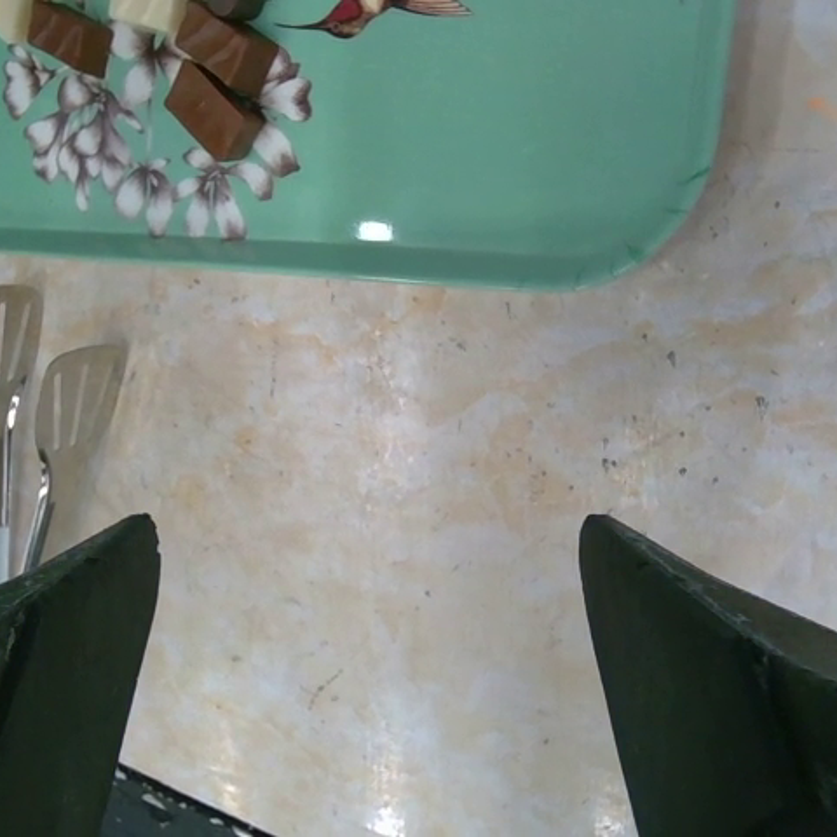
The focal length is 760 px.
Q: If this image were split down the middle into two tiles, which tile would hold the chocolate seen at x=222, y=121, right or left?
A: left
Q: The chocolate seen at x=222, y=121 would end up on which side, right or left, if the picture were turned through 180°?
A: right
